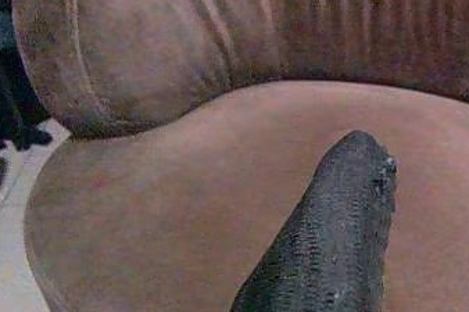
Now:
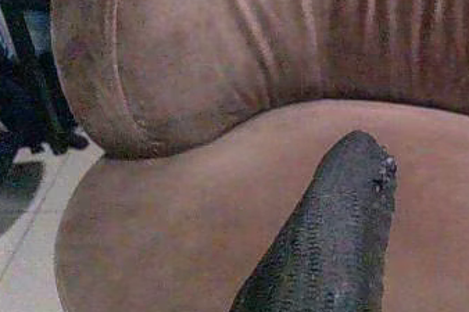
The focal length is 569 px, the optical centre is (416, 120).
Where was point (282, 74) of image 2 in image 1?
[240, 55]
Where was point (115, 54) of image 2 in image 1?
[77, 35]
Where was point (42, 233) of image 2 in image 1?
[8, 225]
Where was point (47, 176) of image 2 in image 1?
[11, 172]
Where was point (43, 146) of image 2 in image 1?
[6, 143]
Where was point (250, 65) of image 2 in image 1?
[209, 47]
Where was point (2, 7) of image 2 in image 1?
out of view
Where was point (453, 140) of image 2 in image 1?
[404, 112]
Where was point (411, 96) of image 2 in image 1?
[365, 74]
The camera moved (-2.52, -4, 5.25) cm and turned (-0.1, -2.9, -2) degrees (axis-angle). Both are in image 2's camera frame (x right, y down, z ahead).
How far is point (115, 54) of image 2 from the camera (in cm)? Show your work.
Same point in image 1: (77, 35)
Lens distortion: small
Corrected for the turn = (77, 35) rotated by (0.1, 2.9, 2) degrees = (118, 25)
Shift in y = 25 - 54 = -29 px
Pixels from centre = 25 - 120 = -95 px
Depth = (focal length * move down - pixels from centre * move ahead) / shift = (569 * (-4) - (-95) * 5.25) / (-29) = (-2276 - (-498.75)) / (-29) = -1777.25 / (-29) = 61.3 cm
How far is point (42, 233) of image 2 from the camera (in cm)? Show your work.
Same point in image 1: (8, 225)
Lens distortion: small
Corrected for the turn = (8, 225) rotated by (0.1, 2.9, 2) degrees = (47, 207)
Shift in y = 207 - 233 = -26 px
Pixels from centre = 207 - 120 = 87 px
Depth = (focal length * move down - pixels from centre * move ahead) / shift = (569 * (-4) - 87 * 5.25) / (-26) = (-2276 - 456.75) / (-26) = -2732.75 / (-26) = 105.1 cm
